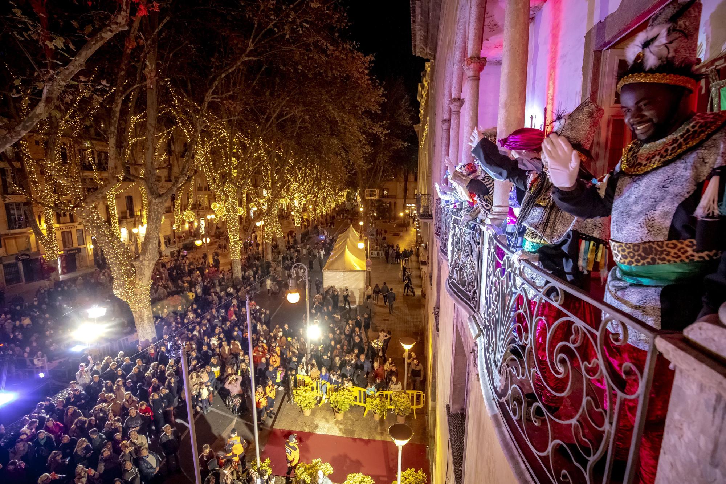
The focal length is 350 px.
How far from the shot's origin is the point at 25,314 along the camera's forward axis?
15.9 meters

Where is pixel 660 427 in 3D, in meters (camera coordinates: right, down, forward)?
(1.73, 1.08, 2.04)

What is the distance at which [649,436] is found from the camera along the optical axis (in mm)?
1983

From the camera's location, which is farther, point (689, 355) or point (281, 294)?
point (281, 294)

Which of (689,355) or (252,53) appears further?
(252,53)

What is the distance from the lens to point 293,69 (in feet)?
51.9

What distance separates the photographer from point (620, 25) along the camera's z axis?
4.39 m

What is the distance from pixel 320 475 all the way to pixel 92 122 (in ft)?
51.7

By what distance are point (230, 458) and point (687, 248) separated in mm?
9684

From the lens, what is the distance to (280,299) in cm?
2259

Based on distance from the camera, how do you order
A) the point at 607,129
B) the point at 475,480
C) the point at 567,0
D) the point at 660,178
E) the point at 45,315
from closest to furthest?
the point at 660,178, the point at 475,480, the point at 607,129, the point at 567,0, the point at 45,315

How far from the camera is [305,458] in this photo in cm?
1036

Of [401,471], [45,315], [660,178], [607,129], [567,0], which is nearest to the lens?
[660,178]

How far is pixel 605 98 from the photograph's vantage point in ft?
16.3

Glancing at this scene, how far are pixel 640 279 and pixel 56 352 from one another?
18.7 meters

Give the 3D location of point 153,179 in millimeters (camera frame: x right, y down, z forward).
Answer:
(-7862, -2351, 13180)

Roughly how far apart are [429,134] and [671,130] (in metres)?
19.5

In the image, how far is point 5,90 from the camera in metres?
13.4

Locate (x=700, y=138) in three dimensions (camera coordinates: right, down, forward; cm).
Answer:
(181, -56, 189)

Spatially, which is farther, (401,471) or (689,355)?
(401,471)

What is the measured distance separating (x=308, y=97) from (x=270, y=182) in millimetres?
10138

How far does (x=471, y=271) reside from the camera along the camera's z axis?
4.56 m

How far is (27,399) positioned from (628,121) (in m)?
16.6
